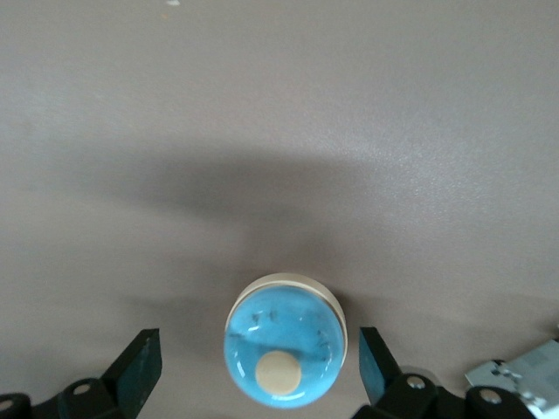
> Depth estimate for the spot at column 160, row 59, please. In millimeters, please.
About 177 millimeters
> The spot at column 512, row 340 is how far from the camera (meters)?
About 0.171 meters
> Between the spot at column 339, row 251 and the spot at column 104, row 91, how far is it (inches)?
About 6.0 inches
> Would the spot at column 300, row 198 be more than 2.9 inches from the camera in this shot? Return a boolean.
True
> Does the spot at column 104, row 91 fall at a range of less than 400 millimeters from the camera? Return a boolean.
True
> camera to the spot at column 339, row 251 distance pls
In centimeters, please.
About 17.7 centimeters
